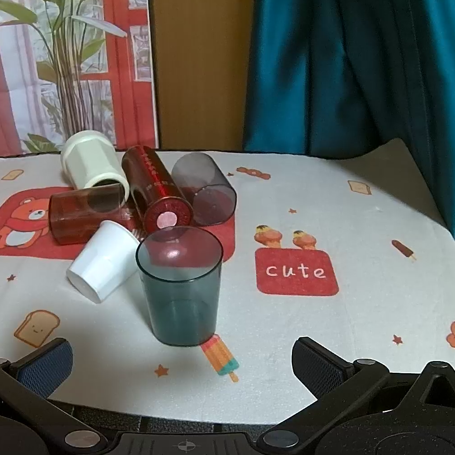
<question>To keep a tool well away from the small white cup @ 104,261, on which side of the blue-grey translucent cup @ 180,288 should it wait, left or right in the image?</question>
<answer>Right</answer>
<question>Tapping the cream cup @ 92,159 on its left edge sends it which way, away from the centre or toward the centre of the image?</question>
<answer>Toward the centre</answer>
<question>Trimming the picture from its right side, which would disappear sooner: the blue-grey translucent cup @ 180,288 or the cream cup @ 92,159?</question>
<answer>The blue-grey translucent cup</answer>
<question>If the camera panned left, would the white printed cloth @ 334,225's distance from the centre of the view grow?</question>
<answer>Yes</answer>
